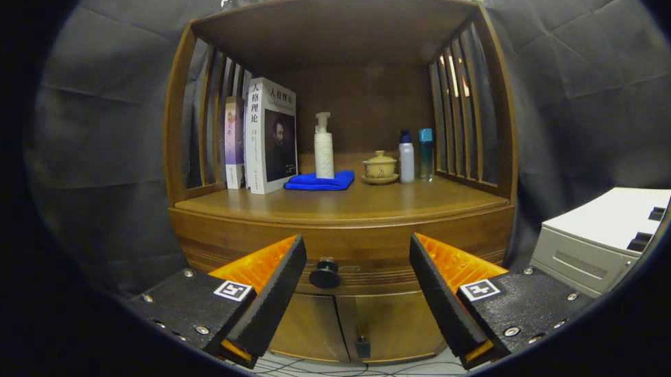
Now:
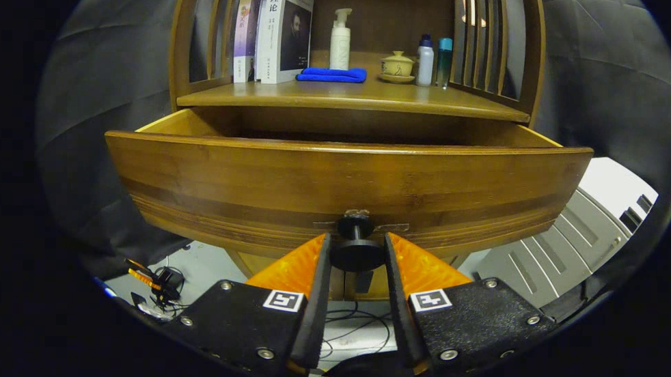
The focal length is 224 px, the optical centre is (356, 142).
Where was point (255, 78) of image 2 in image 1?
[246, 186]
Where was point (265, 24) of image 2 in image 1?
[249, 134]
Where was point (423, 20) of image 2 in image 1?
[403, 108]
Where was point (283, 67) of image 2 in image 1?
[269, 178]
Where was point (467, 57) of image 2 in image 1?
[448, 139]
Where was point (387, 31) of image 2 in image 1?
[369, 126]
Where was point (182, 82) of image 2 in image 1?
[179, 185]
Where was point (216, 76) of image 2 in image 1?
[210, 181]
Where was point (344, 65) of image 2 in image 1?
[329, 172]
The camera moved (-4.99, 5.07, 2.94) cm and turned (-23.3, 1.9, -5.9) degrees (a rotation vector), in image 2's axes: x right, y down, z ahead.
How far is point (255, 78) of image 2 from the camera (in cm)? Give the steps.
Match in image 1: (246, 186)
Lens distortion: too large to triangulate
Depth by eye ≈ 42.0 cm
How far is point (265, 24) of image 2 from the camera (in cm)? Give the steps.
Match in image 1: (249, 134)
Lens distortion: too large to triangulate
Depth by eye ≈ 34.0 cm
